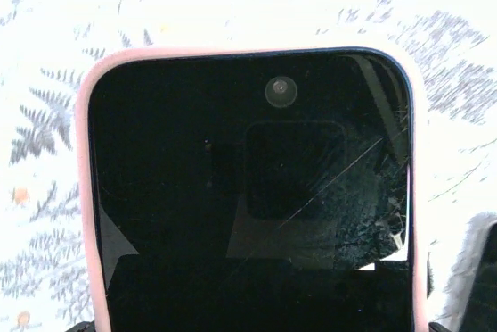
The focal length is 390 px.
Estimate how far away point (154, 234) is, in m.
0.085
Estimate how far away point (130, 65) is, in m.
0.080
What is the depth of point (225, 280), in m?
0.086
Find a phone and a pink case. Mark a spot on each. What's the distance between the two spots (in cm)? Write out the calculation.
Phone: at (250, 187), depth ~ 8.4 cm
Pink case: at (145, 51), depth ~ 8.0 cm
Difference in the image plane ~ 3.6 cm
Depth difference = 8.4 - 8.0 = 0.4 cm
Straight-line distance = sqrt(difference in the image plane**2 + depth difference**2) = sqrt(3.6**2 + 0.4**2) = 3.6 cm
